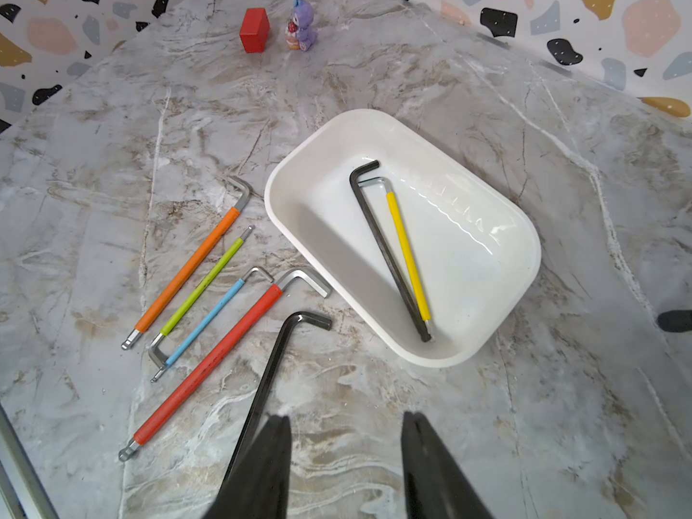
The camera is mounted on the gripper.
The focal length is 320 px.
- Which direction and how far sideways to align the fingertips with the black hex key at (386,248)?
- Right: 1.5 inches.
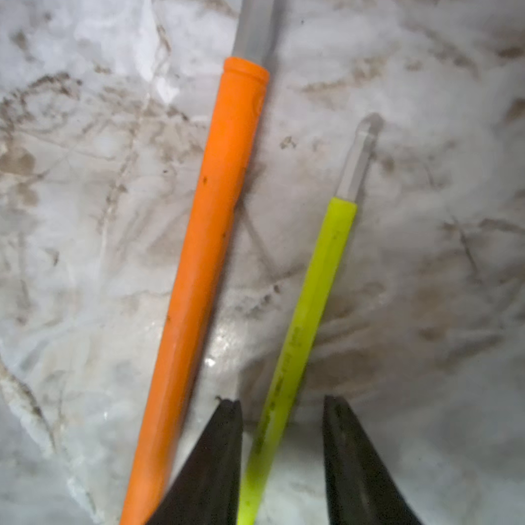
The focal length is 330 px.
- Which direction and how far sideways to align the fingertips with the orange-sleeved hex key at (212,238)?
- Left: 0.8 inches.
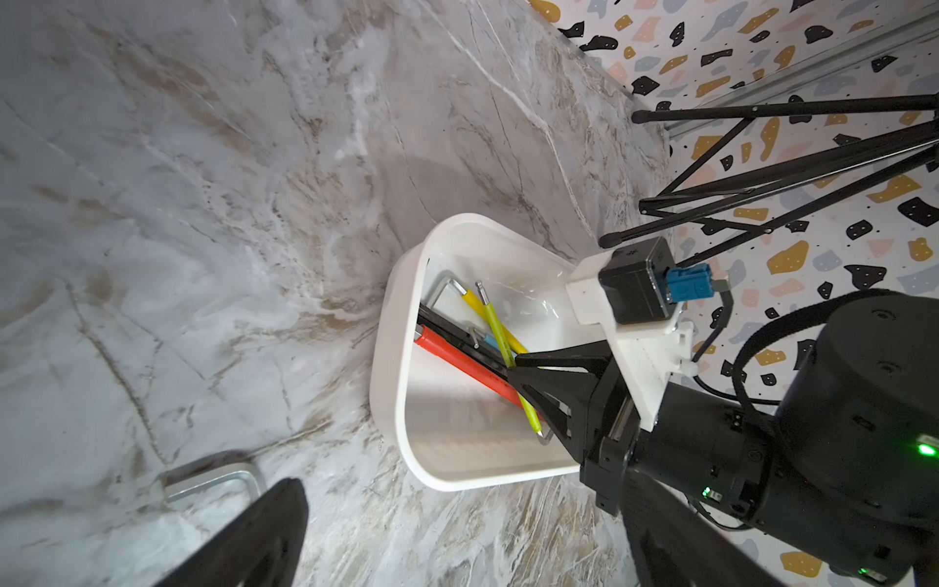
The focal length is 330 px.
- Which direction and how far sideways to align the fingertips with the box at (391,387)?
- Left: 1.6 inches.
